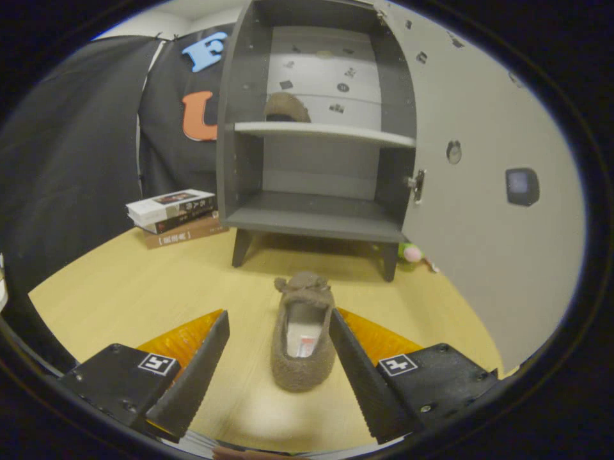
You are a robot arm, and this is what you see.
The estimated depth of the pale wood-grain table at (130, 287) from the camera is 292 millimetres.
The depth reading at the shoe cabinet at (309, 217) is 436 millimetres.
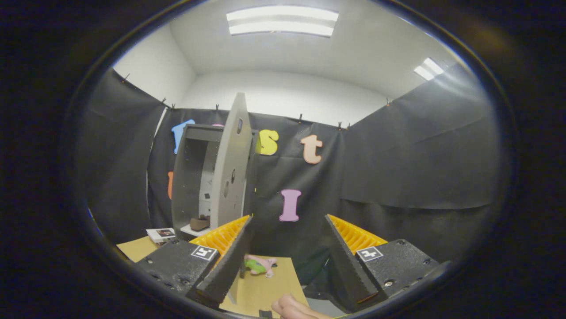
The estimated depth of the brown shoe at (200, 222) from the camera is 610 millimetres.
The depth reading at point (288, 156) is 1049 millimetres.
